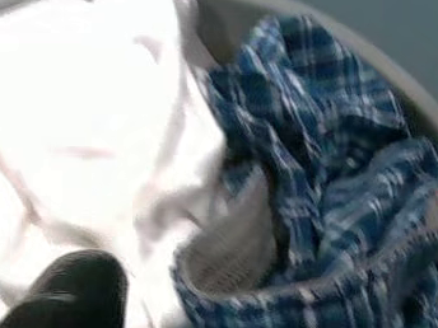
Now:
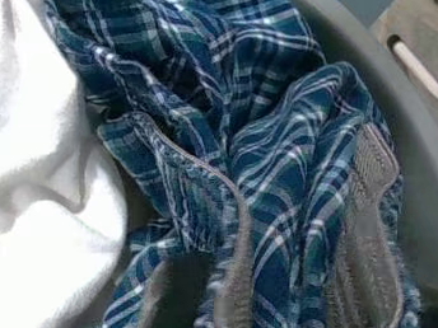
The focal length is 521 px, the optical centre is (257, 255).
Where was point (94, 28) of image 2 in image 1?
[235, 98]
